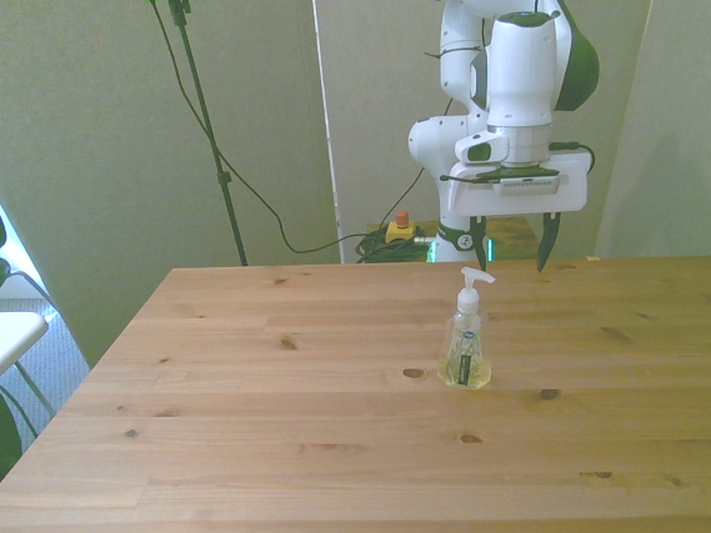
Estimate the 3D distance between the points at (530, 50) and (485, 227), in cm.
23.4
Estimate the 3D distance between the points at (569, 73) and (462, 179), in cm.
20.3
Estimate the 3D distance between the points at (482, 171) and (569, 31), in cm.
25.0
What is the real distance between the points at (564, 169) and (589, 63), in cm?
14.7
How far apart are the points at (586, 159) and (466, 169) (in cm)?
16.7
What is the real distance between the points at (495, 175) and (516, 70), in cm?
13.3
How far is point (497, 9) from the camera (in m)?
0.793
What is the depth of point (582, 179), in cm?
67.4
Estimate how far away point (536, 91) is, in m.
0.604
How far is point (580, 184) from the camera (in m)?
0.677
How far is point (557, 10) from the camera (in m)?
0.725
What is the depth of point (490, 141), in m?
0.641
